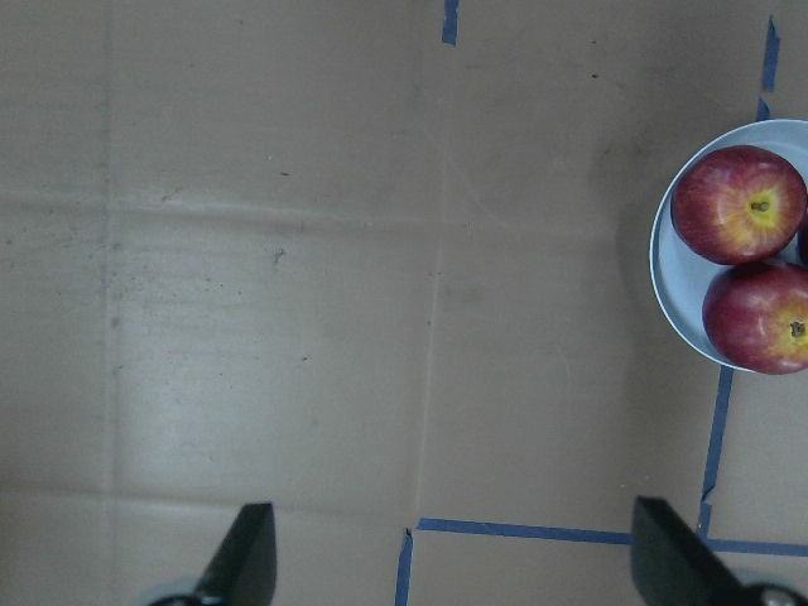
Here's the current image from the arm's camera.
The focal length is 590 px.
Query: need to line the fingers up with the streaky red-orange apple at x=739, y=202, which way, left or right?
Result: right
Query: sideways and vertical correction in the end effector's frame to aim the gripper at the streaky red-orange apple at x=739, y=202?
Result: 19.5 centimetres right, 10.0 centimetres up
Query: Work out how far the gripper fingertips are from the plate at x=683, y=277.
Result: 34.5 centimetres
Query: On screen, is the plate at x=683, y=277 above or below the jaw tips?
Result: above
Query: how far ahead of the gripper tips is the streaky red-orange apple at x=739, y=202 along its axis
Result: 22.0 centimetres
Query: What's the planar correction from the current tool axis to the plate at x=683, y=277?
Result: 19.1 centimetres right, 5.0 centimetres up
